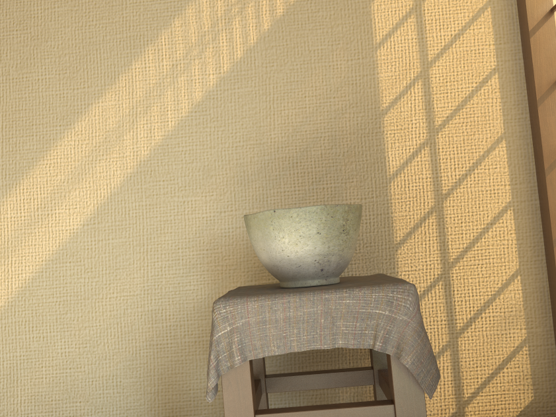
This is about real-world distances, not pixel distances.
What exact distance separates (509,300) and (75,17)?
195cm

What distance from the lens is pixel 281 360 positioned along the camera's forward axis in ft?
7.05

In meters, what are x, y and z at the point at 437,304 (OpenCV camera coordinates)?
(0.58, 0.35, 2.14)

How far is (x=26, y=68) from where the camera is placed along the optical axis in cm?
226

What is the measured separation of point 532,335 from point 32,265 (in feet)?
6.14

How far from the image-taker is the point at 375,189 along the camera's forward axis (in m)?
2.18

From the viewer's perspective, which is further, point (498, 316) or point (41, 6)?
point (41, 6)

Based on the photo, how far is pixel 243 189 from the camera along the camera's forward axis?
220cm

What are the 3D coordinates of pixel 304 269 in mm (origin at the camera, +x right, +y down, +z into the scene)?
(74, 171, 1643)

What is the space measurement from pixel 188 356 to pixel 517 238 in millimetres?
1287

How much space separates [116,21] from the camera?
7.42 feet

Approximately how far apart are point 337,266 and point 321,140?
0.67m

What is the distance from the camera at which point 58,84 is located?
225cm

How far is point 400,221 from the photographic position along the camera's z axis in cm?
217

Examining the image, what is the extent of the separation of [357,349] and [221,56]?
3.96 feet

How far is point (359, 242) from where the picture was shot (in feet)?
7.11

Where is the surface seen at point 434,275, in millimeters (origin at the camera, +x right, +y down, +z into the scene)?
(571, 247, 2150)

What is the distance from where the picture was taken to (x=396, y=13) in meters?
2.22

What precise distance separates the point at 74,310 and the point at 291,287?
0.96m

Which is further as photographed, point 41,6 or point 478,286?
point 41,6
